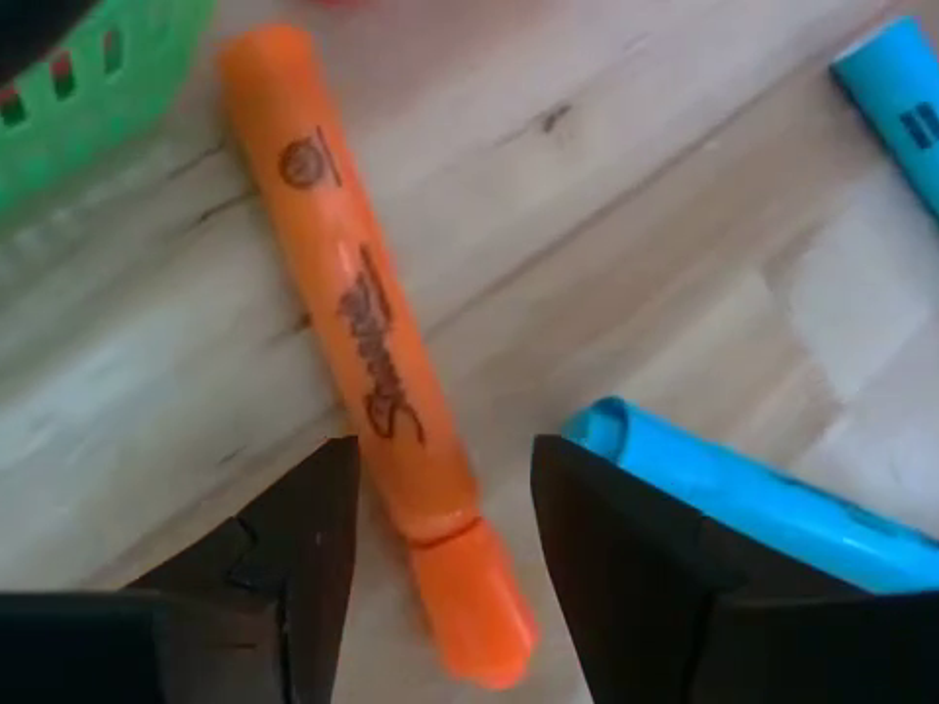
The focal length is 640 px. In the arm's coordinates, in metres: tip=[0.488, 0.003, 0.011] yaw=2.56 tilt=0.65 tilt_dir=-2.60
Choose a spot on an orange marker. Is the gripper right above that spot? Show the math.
Orange marker: pixel (372, 392)
Going straight down, the gripper lands at: (451, 468)
Offset right in the image ≈ -0.015 m
Offset up in the image ≈ 0.013 m
Image right, in the arm's axes = (cos(yaw), sin(yaw)) = (cos(2.56), sin(2.56)) = (-0.836, 0.549)
Image up, in the arm's axes = (-sin(yaw), cos(yaw)) = (-0.549, -0.836)
Move = offset right × image right + offset up × image up = -0.015 × (-0.836, 0.549) + 0.013 × (-0.549, -0.836) = (0.005, -0.019) m
Goal = tip + move = (0.488, 0.003) + (0.005, -0.019) = (0.493, -0.016) m
Length of the move = √(0.005² + (-0.019)²) = 0.01965 m
Lined up (within 0.02 m)? 0.01965 < 0.02, so yes
